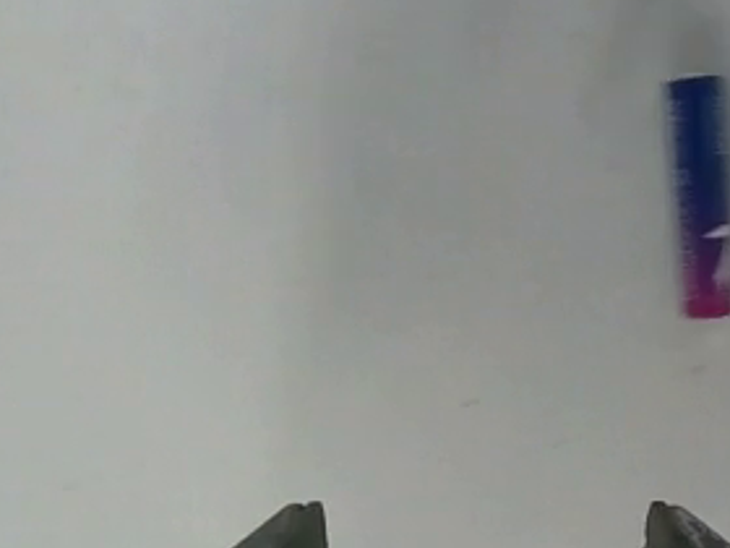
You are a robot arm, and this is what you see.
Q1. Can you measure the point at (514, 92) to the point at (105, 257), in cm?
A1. 10.2cm

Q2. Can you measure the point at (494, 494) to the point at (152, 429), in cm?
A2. 8.4cm

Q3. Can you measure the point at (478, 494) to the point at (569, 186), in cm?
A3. 6.8cm

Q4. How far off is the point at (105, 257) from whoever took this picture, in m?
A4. 0.242m

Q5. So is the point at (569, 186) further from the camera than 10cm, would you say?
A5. Yes

